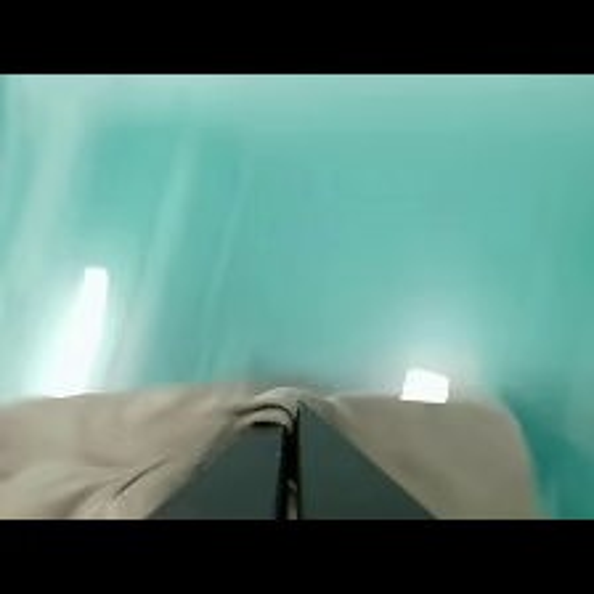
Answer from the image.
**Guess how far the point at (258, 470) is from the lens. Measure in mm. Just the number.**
122

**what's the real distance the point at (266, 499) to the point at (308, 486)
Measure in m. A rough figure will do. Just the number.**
0.01

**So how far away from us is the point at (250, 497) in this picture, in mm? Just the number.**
111

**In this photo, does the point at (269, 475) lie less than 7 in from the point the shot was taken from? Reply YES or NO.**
YES.

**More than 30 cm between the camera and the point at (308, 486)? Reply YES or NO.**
NO.

